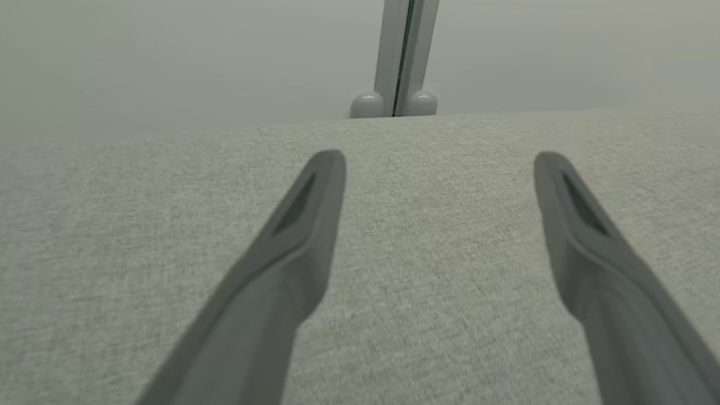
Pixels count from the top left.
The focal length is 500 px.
### Say the depth of the spot at column 672, row 193. (Unit: cm) Tell me briefly.
The camera is 24 centimeters from the spot at column 672, row 193.

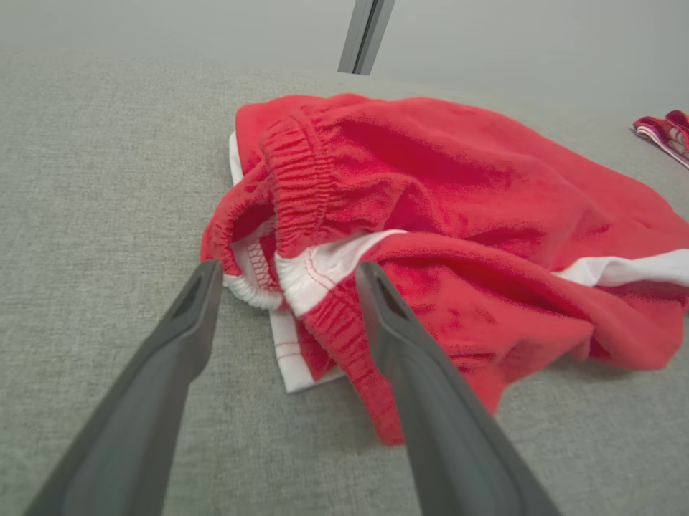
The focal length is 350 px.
### Say the depth of the waistband at column 301, row 180. (Unit: cm) Tell me briefly.
The camera is 11 centimeters from the waistband at column 301, row 180.

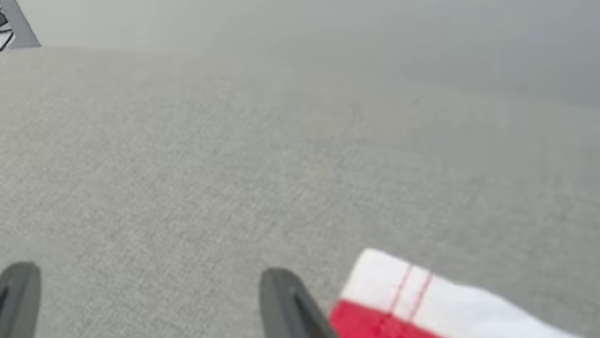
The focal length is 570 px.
### Say the depth of the spot at column 75, row 58. (Unit: cm) Tell me briefly.
The camera is 48 centimeters from the spot at column 75, row 58.

